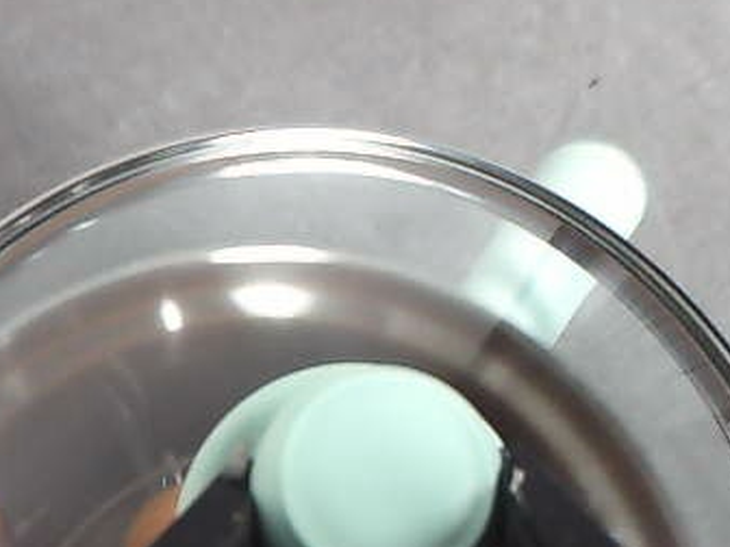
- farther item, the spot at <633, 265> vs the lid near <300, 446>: The spot at <633, 265>
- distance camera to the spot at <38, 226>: 16.9cm
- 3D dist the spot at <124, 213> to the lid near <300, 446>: 7.8cm
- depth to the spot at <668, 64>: 46.0cm
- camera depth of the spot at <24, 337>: 16.5cm
